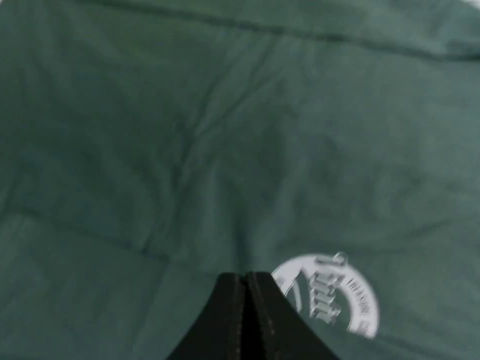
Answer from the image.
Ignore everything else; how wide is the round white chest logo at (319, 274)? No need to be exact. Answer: 49 mm
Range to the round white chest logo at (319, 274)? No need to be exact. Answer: 340 mm
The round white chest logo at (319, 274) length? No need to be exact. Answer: 72 mm
